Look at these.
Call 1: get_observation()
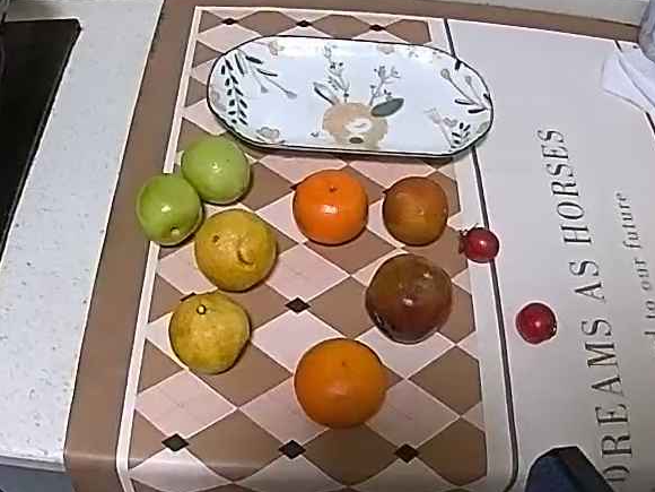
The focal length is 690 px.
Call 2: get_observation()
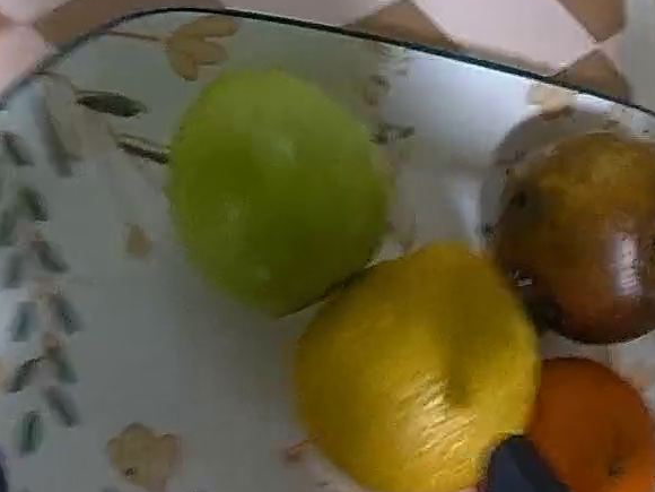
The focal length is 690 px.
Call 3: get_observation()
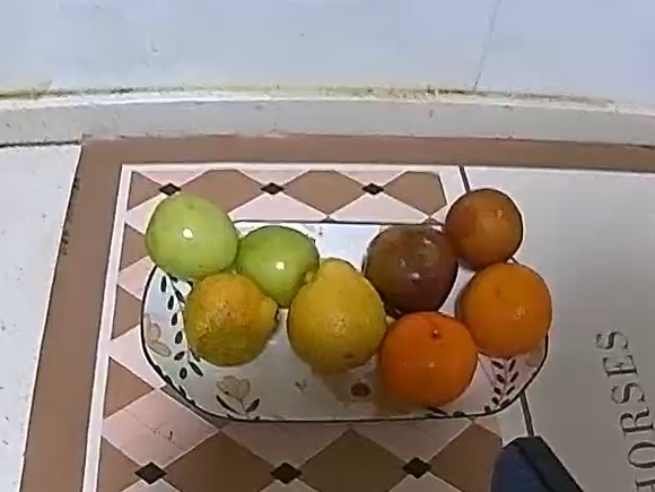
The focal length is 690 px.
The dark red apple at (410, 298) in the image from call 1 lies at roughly 49.4 centimeters from the camera.
